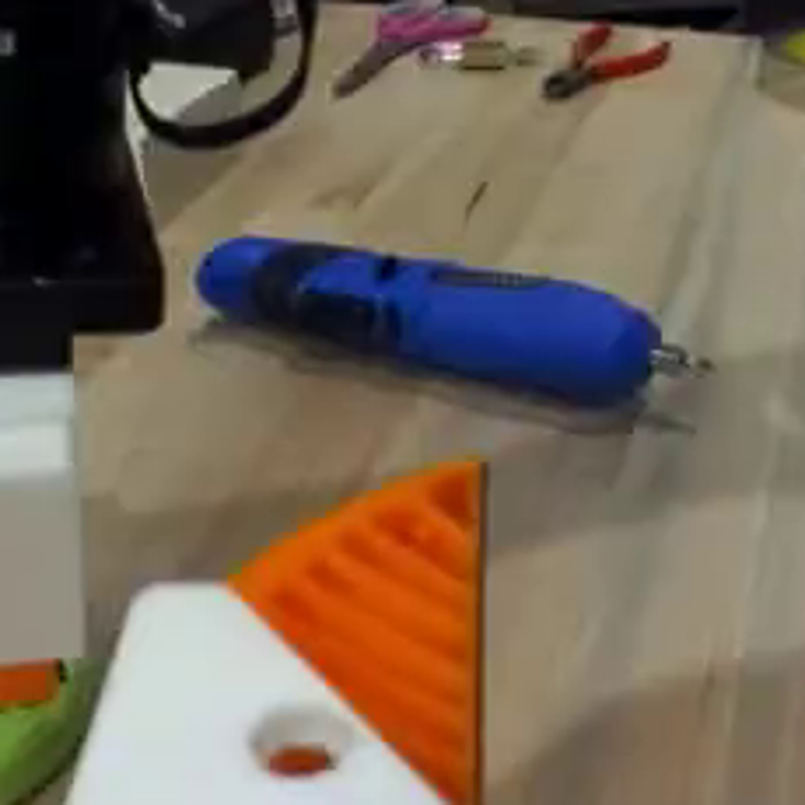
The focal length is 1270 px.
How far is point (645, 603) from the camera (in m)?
0.42
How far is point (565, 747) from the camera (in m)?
0.37
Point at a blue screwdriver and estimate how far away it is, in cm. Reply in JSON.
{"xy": [523, 334], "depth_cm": 50.2}
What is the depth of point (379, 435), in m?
0.50
